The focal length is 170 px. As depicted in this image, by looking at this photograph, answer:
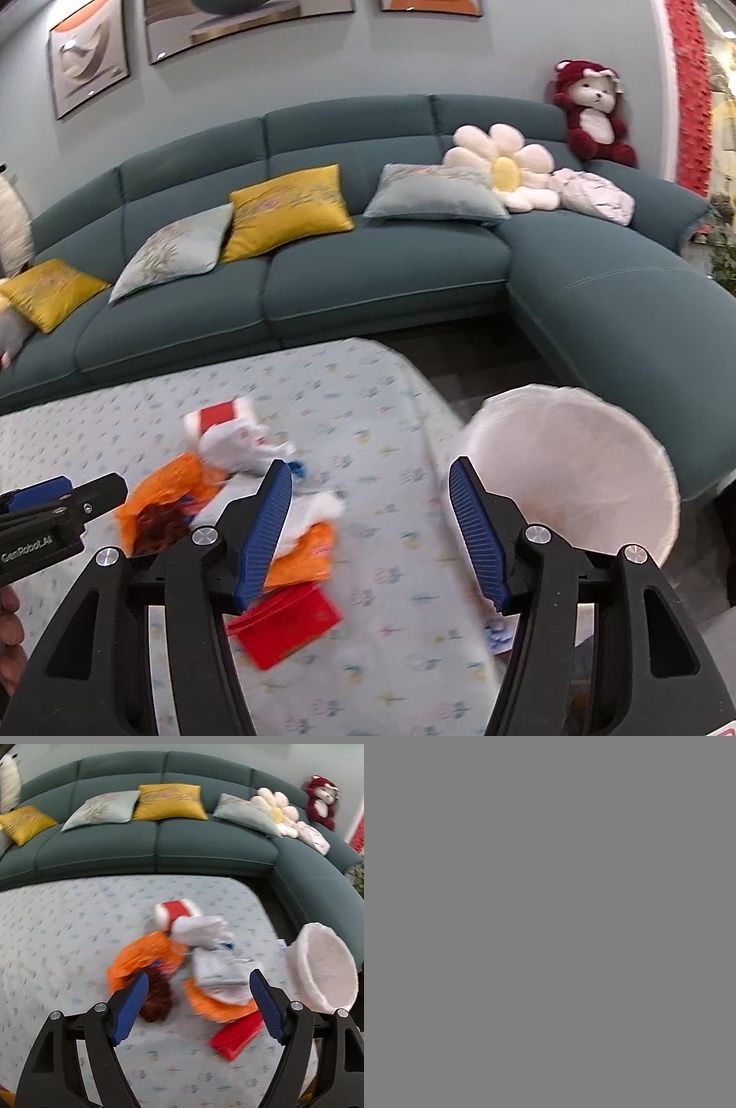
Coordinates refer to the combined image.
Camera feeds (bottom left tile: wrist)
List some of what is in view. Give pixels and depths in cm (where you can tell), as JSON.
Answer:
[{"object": "red packet", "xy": [236, 1035], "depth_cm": 20.4}, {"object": "orange bag", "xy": [141, 957], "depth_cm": 28.0}, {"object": "table", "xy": [43, 926]}, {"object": "red-and-white pack", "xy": [177, 909], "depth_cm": 33.2}]

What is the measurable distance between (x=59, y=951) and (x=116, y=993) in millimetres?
289

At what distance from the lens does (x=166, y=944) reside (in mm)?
301

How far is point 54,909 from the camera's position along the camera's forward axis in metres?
0.347

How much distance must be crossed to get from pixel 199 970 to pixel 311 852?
1.298 metres

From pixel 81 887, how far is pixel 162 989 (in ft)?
1.159

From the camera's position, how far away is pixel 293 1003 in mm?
69

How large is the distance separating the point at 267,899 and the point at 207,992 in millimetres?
1121

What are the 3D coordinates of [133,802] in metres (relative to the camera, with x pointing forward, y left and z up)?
(0.834, 0.315, 0.751)

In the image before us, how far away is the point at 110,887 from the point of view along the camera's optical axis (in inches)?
16.25

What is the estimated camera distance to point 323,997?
0.769ft

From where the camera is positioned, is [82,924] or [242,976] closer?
[242,976]

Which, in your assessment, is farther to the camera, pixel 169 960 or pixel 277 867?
pixel 277 867

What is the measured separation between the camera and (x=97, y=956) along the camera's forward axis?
29.4 centimetres

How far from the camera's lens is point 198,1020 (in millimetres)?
244

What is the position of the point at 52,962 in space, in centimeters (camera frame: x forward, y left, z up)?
(26.8, 26.1, -7.1)

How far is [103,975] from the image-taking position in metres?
0.273

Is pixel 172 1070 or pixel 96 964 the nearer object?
pixel 172 1070
